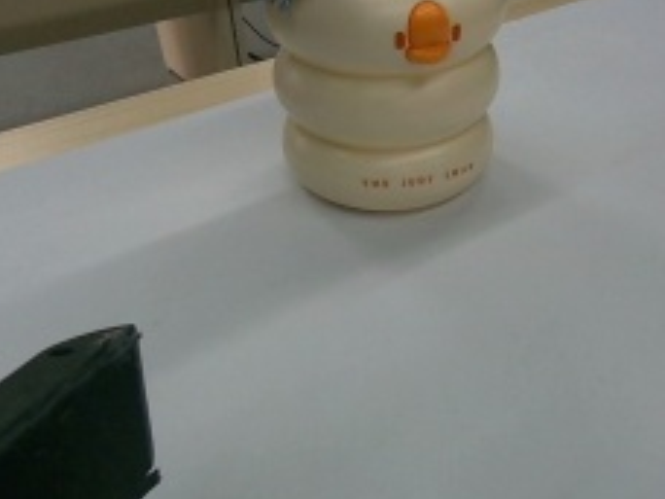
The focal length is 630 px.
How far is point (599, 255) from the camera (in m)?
0.273
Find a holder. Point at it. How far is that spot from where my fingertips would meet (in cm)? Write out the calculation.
Where the fingertips would meet: pixel (459, 337), depth ~ 11.2 cm
Holder: pixel (395, 83), depth ~ 24.9 cm
Forward = object depth - fingertip depth = 24.9 - 11.2 = 13.7 cm
Right of the fingertips ~ -1.2 cm
Down from the fingertips ~ -9.2 cm
Straight-line distance = sqrt(forward**2 + right**2 + down**2) = sqrt(13.7**2 + (-1.2)**2 + (-9.2)**2) = 16.5 cm
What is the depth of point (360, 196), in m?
0.282
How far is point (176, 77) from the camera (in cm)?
212.3
